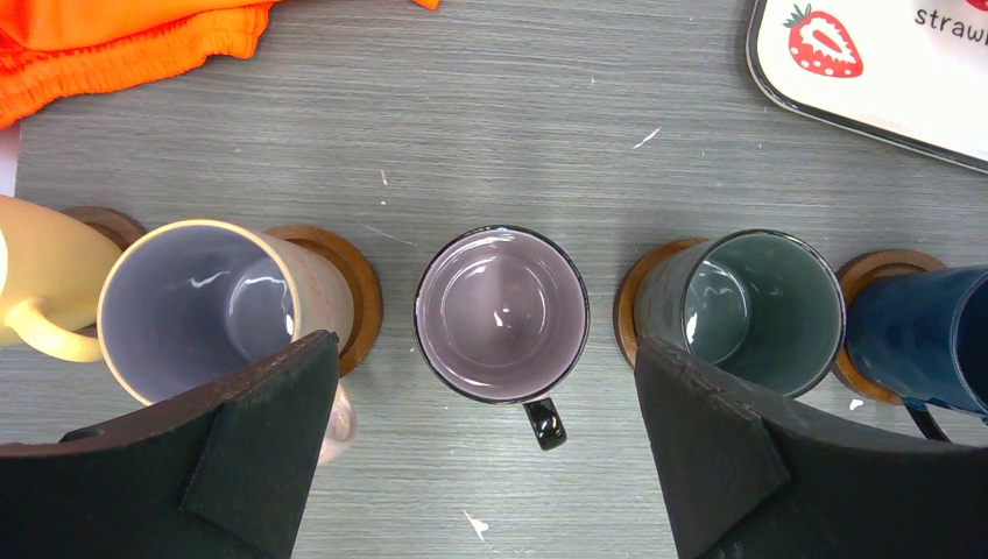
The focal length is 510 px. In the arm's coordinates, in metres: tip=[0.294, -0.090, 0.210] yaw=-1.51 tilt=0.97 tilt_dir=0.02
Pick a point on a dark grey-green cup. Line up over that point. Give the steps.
Dark grey-green cup: pixel (739, 299)
Where the gripper would land: (469, 335)
Error right in the image ≈ 0.185 m
Error up in the image ≈ 0.026 m
Image right, in the arm's axes = (cos(yaw), sin(yaw)) = (cos(-1.51), sin(-1.51)) = (0.061, -0.998)
Image up, in the arm's axes = (-sin(yaw), cos(yaw)) = (0.998, 0.061)
Move = error right * image right + error up * image up = 0.185 * (0.061, -0.998) + 0.026 * (0.998, 0.061) = (0.037, -0.183) m
Goal = tip + move = (0.294, -0.090) + (0.037, -0.183) = (0.331, -0.273) m
Distance to move = sqrt(0.037^2 + (-0.183)^2) = 0.187 m
Lined up before moving (within 0.02 m)? 0.187 >= 0.02, so no
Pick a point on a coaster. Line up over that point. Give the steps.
Coaster: pixel (365, 302)
Where the gripper would land: (469, 335)
Error right in the image ≈ -0.068 m
Error up in the image ≈ 0.022 m
Image right, in the arm's axes = (cos(yaw), sin(yaw)) = (cos(-1.51), sin(-1.51)) = (0.061, -0.998)
Image up, in the arm's axes = (-sin(yaw), cos(yaw)) = (0.998, 0.061)
Move = error right * image right + error up * image up = -0.068 * (0.061, -0.998) + 0.022 * (0.998, 0.061) = (0.018, 0.069) m
Goal = tip + move = (0.294, -0.090) + (0.018, 0.069) = (0.312, -0.021) m
Distance to move = sqrt(0.018^2 + 0.069^2) = 0.071 m
Lined up before moving (within 0.02 m)? 0.071 >= 0.02, so no
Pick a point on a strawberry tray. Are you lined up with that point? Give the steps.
Strawberry tray: pixel (869, 64)
Where the gripper would land: (469, 335)
Error right in the image ≈ 0.290 m
Error up in the image ≈ 0.198 m
Image right, in the arm's axes = (cos(yaw), sin(yaw)) = (cos(-1.51), sin(-1.51)) = (0.061, -0.998)
Image up, in the arm's axes = (-sin(yaw), cos(yaw)) = (0.998, 0.061)
Move = error right * image right + error up * image up = 0.290 * (0.061, -0.998) + 0.198 * (0.998, 0.061) = (0.215, -0.277) m
Goal = tip + move = (0.294, -0.090) + (0.215, -0.277) = (0.509, -0.367) m
Distance to move = sqrt(0.215^2 + (-0.277)^2) = 0.351 m
Lined up (within 0.02 m)? 0.351 >= 0.02, so no
